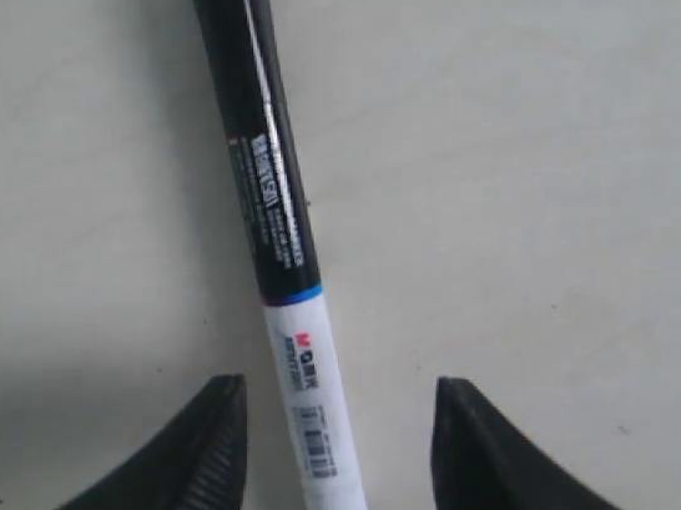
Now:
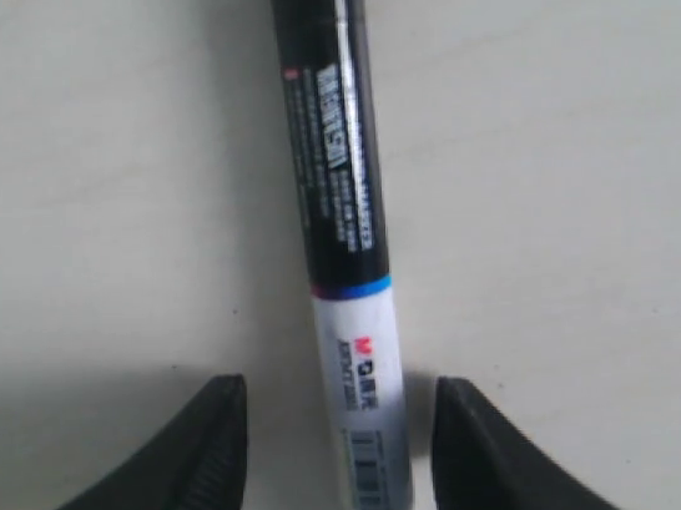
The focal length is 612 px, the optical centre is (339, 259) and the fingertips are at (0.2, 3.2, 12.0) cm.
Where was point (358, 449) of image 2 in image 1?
[306, 422]
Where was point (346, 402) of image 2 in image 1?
[293, 384]
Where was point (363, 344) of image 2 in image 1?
[303, 338]
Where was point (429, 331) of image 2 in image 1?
[357, 325]
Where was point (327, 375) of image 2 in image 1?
[278, 365]
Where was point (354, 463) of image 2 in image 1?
[304, 433]
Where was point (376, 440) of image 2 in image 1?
[319, 413]
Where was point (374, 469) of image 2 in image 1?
[320, 437]
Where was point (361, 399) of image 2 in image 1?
[305, 381]
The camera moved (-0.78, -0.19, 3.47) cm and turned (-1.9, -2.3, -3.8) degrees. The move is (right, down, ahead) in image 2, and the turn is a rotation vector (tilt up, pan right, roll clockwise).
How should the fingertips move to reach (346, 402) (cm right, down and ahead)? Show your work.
Match in image 1: (293, 384)
Lens distortion: small
With the camera's turn undone = (293, 384) rotated by (1.9, 2.3, 3.8) degrees = (310, 360)
Shift in y = 360 - 402 = -42 px
Pixels from centre = 360 - 259 = 101 px
Depth = (focal length * move down - pixels from centre * move ahead) / shift = (612 * (-0.19) - 101 * 3.47) / (-42) = (-116.28 - 350.47) / (-42) = -466.75 / (-42) = 11.1 cm
Right of the camera = (x - centre x) * depth / focal length = (346 - 339) * 11.1 / 612 = 0.1 cm
Down from the camera = (y - centre y) * depth / focal length = (402 - 259) * 11.1 / 612 = 2.6 cm
From the fingertips = (right, down, depth) - fingertips = (0.1, 2.6, 11.1) - (0.2, 3.2, 12.0) = (-0.1, -0.6, -0.9) cm
Between the fingers? yes
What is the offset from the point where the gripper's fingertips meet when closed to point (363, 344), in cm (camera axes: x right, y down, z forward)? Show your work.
Match in image 1: (303, 338)
Lens distortion: small
With the camera's turn undone = (303, 338) rotated by (1.9, 2.3, 3.8) degrees = (323, 316)
Shift in x = 323 - 363 = -40 px
Pixels from centre = 323 - 339 = -16 px
Depth = (focal length * move right - pixels from centre * move ahead) / shift = (612 * (-0.78) - (-16) * 3.47) / (-40) = (-477.36 - (-55.52)) / (-40) = -421.84 / (-40) = 10.5 cm
Right of the camera = (x - centre x) * depth / focal length = (363 - 339) * 10.5 / 612 = 0.4 cm
Down from the camera = (y - centre y) * depth / focal length = (344 - 259) * 10.5 / 612 = 1.5 cm
From the fingertips = (right, down, depth) - fingertips = (0.4, 1.5, 10.5) - (0.2, 3.2, 12.0) = (0.2, -1.7, -1.5) cm
Between the fingers? no
